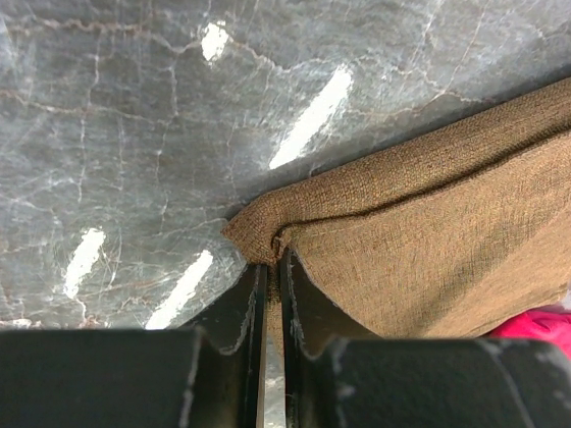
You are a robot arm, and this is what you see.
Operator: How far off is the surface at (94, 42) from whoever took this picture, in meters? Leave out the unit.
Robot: 0.080
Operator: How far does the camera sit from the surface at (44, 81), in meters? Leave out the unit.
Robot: 0.082
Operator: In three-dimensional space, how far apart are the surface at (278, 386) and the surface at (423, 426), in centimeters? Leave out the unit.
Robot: 23.6
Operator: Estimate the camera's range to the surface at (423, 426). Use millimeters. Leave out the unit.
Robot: 30
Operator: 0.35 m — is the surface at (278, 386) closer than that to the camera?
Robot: Yes.
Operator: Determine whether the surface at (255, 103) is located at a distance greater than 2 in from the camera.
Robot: Yes.
